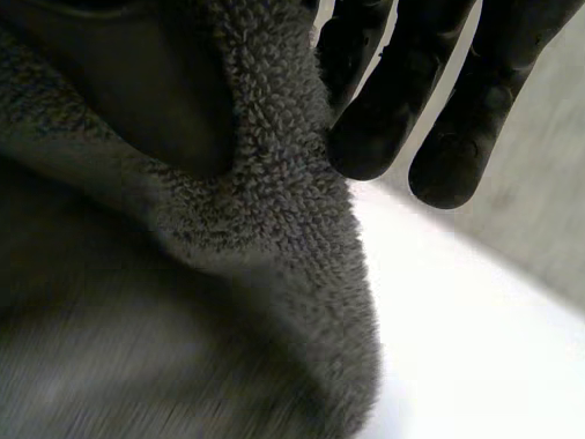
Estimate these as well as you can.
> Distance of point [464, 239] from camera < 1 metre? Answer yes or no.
yes
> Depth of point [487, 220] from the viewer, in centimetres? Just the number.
61.3
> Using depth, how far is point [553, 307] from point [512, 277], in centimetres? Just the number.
5.4
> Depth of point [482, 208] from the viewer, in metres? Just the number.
0.614
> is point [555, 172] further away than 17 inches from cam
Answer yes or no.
yes
